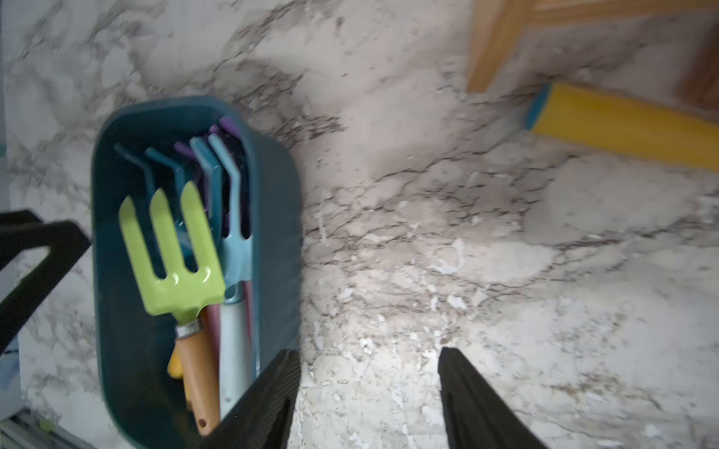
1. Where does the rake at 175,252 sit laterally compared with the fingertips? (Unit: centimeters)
left 14.0 centimeters
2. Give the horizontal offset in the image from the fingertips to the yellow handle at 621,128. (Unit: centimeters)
right 13.0 centimeters
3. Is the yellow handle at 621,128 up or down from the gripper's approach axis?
up
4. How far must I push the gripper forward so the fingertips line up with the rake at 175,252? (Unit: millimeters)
around 95 millimeters
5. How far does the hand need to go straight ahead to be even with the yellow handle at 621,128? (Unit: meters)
around 0.071 meters
